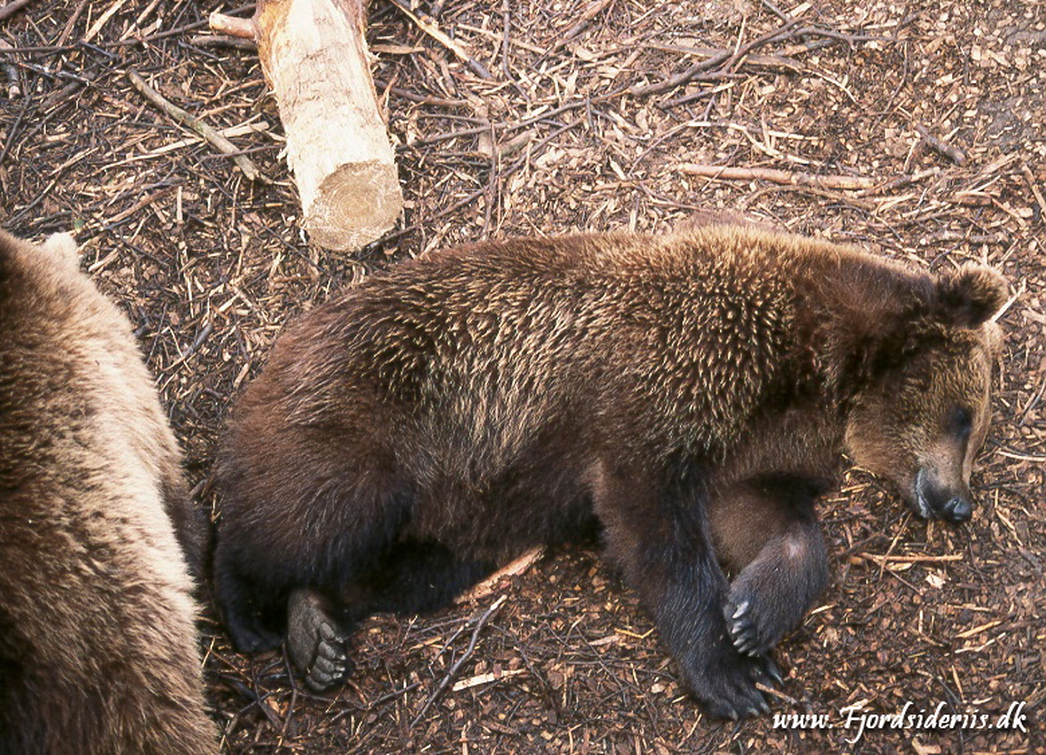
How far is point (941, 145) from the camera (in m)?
6.855
